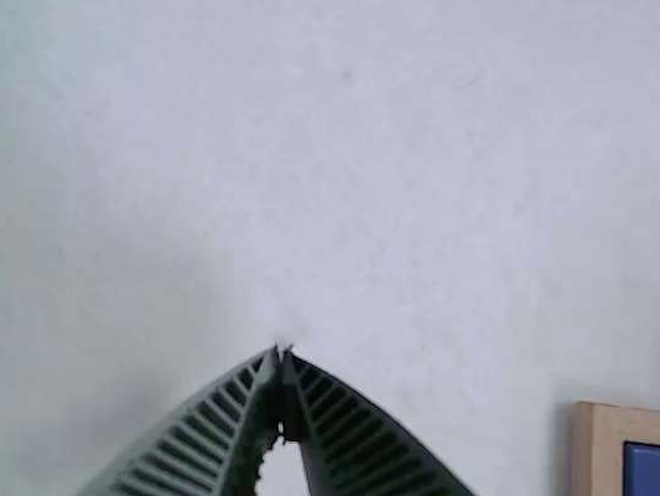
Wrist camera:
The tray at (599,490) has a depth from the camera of 0.153 m.
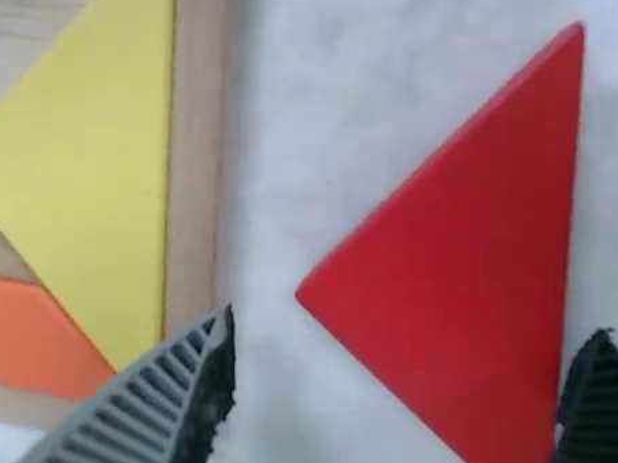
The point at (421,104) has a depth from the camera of 0.120 m.
